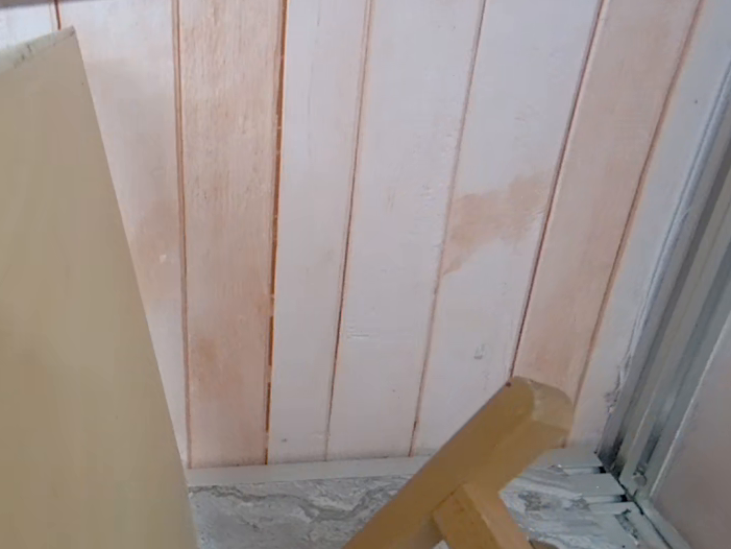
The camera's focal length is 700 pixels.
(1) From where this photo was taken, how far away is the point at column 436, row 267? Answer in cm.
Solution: 55.6
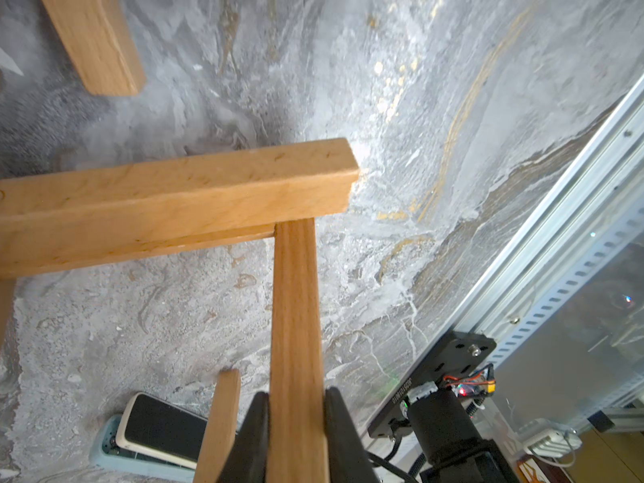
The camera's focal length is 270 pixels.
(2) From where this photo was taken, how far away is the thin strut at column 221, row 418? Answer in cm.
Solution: 19.1
